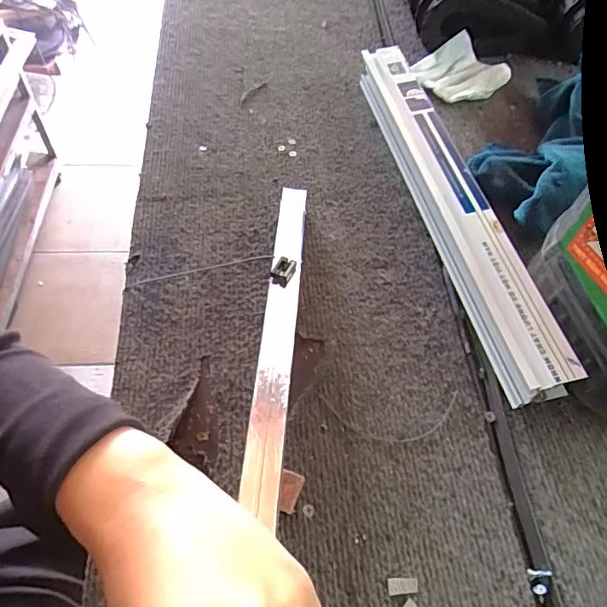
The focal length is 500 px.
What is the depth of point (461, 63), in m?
0.506
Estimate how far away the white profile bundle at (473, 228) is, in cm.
41.4
